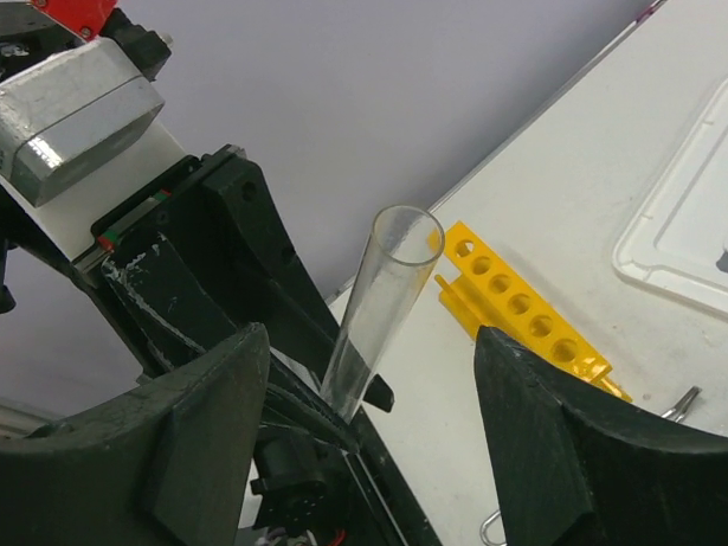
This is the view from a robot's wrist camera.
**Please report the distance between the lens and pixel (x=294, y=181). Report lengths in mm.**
Approx. 656 mm.

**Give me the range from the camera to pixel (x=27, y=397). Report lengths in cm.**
Approx. 66.0 cm.

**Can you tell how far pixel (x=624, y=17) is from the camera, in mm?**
Approx. 739 mm.

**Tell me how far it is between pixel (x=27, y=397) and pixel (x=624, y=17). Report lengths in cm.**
Approx. 97.6 cm.

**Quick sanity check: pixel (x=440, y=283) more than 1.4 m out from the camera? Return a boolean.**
False

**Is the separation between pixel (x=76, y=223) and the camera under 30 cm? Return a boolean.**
True

